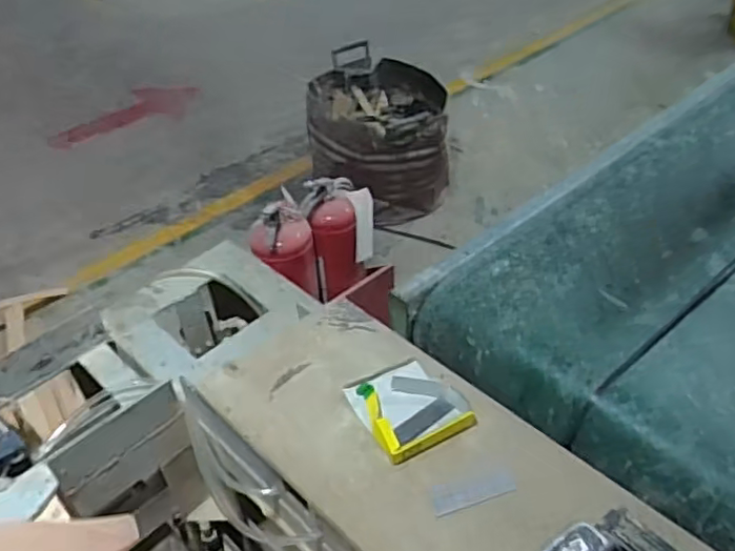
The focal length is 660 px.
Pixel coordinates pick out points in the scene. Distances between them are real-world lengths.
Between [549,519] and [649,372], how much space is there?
1.248ft

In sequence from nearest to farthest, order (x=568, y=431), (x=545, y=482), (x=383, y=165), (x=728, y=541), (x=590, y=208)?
1. (x=545, y=482)
2. (x=728, y=541)
3. (x=568, y=431)
4. (x=590, y=208)
5. (x=383, y=165)

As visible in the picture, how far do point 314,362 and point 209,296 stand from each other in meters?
0.512

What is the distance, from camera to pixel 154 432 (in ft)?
3.162

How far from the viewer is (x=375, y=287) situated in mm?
1763

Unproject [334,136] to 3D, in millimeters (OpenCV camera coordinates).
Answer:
(-113, -484, 2274)

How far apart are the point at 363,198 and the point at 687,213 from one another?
753mm

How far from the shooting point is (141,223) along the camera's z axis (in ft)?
8.334

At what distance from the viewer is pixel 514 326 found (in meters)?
1.097

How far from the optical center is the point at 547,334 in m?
1.085

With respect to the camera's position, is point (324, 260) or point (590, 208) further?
point (324, 260)

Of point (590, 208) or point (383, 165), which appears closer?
point (590, 208)

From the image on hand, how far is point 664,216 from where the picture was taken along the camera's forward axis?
1266mm

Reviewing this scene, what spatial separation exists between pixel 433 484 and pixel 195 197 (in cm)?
216.6

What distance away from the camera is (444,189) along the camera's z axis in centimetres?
253.6

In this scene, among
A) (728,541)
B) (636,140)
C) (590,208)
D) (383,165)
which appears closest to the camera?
(728,541)

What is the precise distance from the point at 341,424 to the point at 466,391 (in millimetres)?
172

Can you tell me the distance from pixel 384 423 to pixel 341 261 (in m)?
0.910

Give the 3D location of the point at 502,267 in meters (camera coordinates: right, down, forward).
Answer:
(0.246, -0.014, 1.196)

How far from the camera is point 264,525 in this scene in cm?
95.0

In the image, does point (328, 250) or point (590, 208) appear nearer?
point (590, 208)

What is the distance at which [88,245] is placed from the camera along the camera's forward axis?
2500 millimetres

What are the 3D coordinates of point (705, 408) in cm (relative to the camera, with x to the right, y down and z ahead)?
(48.3, 19.0, 93.5)
